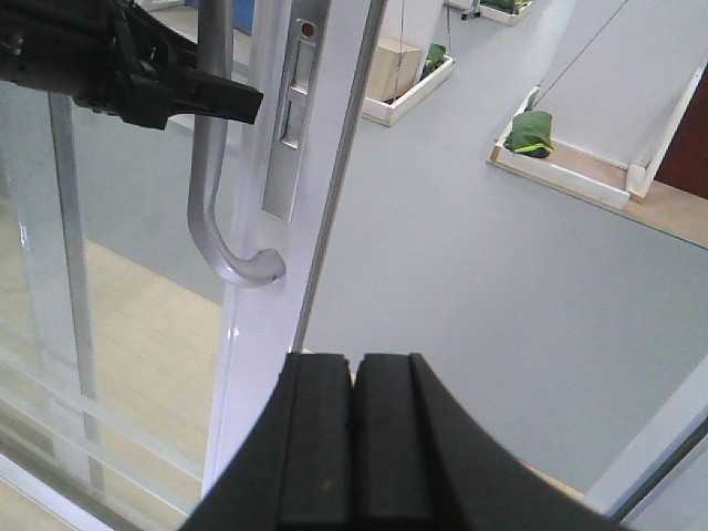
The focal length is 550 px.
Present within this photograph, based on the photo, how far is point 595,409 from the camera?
1.43 m

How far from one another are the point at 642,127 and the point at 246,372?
2.60 metres

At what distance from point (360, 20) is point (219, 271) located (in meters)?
0.20

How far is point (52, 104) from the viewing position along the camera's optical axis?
50.5 cm

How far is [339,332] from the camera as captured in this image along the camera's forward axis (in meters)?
1.46

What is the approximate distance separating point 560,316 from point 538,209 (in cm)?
63.7

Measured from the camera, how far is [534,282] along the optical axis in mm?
1816

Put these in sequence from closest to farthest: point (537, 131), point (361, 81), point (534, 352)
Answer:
point (361, 81) < point (534, 352) < point (537, 131)

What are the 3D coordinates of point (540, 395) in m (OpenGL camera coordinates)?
(0.478, -0.387, -1.429)

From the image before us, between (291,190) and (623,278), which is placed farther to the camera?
(623,278)

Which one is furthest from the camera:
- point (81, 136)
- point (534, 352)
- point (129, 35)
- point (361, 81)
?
point (534, 352)

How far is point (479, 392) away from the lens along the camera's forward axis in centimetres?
139.6

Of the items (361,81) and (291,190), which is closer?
(361,81)

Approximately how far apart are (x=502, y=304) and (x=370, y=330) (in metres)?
0.46

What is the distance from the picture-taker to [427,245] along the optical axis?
6.101ft

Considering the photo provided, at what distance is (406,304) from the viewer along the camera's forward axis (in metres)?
1.60

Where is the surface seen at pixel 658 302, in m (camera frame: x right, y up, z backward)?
(1.024, -0.193, -1.877)

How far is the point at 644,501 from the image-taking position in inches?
15.69

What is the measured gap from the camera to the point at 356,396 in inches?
3.75

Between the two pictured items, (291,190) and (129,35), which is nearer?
(129,35)

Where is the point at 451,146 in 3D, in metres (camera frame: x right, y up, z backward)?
(0.443, 0.454, -2.522)

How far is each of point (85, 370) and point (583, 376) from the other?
1.27 m

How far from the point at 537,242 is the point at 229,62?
6.064ft
